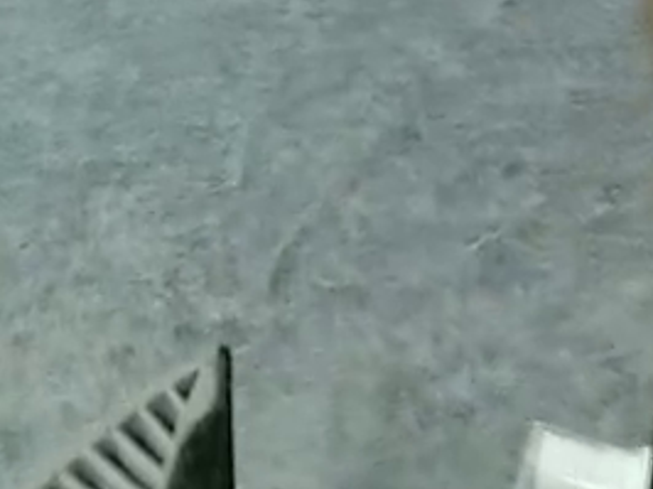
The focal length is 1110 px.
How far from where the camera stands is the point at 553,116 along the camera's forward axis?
1.177 ft

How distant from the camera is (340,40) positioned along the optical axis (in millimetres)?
394

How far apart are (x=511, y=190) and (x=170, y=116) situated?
4.62 inches

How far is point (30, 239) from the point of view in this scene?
33.6cm

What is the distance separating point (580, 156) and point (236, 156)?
0.359 ft

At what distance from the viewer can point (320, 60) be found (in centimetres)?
38.7

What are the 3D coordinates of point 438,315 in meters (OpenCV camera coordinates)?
(0.031, 0.020, 0.306)

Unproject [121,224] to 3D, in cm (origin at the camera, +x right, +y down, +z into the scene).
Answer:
(-6.2, -0.6, 33.7)

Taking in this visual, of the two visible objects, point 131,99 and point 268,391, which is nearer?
point 268,391

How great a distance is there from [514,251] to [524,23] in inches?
4.40

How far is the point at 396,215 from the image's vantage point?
0.33 meters

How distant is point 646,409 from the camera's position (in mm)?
281

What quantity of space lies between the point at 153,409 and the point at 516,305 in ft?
0.67

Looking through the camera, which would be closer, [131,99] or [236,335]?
[236,335]

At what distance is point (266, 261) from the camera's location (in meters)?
0.32

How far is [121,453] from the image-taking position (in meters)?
0.11

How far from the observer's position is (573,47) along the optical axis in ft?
1.26

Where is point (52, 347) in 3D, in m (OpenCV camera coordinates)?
(-0.075, 0.028, 0.307)

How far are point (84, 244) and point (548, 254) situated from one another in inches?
5.40

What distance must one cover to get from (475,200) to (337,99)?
66 mm
